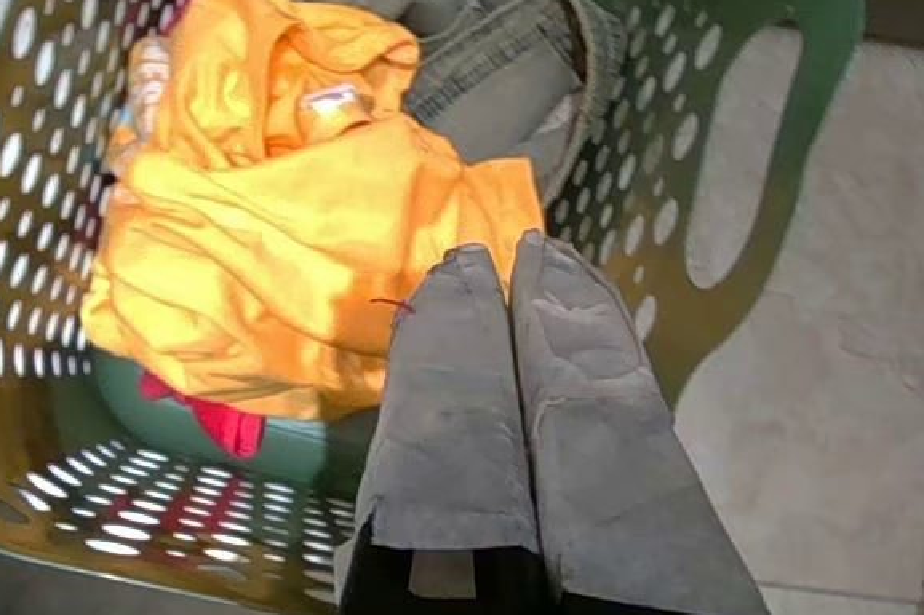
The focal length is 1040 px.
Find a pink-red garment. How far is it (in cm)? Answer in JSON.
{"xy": [234, 425], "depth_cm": 61.6}
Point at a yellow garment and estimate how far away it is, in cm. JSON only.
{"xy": [291, 202], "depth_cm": 47.7}
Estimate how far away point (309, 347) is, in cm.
51.4
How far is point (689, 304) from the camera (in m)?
0.372
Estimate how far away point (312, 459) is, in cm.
62.8
